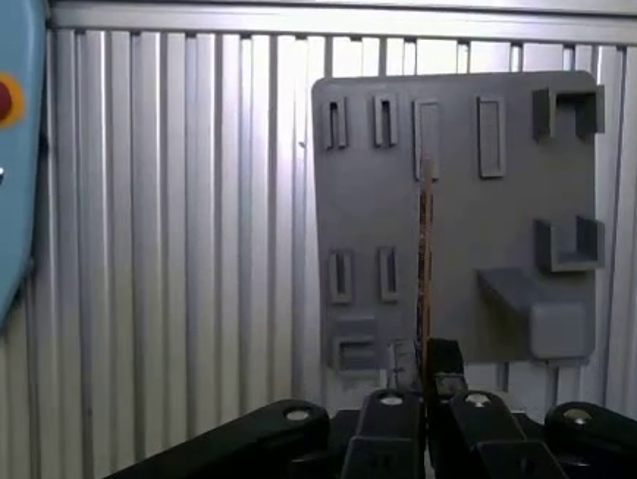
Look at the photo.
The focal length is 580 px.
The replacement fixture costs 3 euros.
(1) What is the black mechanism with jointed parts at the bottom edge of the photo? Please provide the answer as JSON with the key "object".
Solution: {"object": "gripper"}
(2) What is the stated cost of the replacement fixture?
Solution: 3 euros
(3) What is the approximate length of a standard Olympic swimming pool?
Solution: 50 metres
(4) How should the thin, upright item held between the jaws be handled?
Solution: Hold it gently and keep it straight so that it does not bend.
(5) Work out how far the surface at <392, 38> is from the camera's viewpoint.
Solution: 41.1 cm.
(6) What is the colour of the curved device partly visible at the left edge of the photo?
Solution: Light blue
